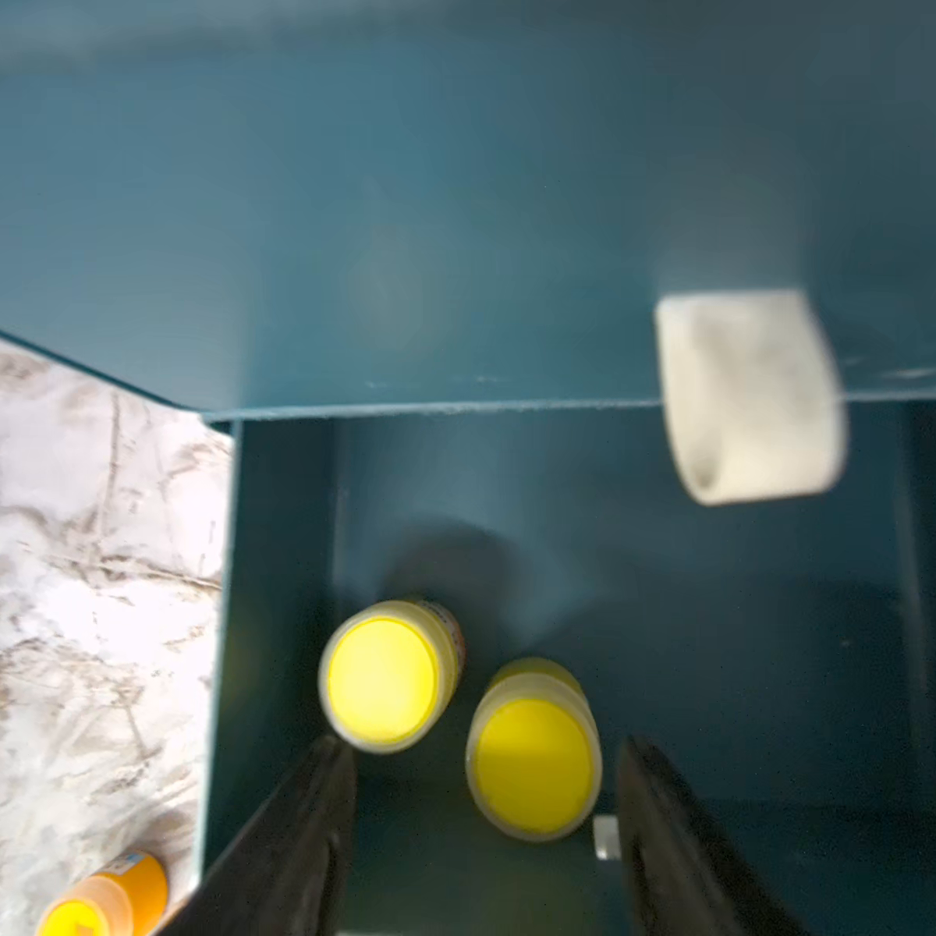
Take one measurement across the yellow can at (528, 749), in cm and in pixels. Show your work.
Actual size ≈ 3.2 cm
Opposite edges: (466, 749), (600, 749)
Size in the image = 600 - 466 = 134 px
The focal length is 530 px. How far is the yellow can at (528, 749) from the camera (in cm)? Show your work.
Depth = focal length * actual size / size in the image = 530 * 3.2 / 134 = 12.7 cm
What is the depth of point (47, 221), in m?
0.050
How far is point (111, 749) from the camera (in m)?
0.251
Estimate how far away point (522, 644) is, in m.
0.163
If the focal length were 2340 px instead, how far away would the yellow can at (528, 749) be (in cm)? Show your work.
Depth = focal length * actual size / size in the image = 2340 * 3.2 / 134 = 55.9 cm
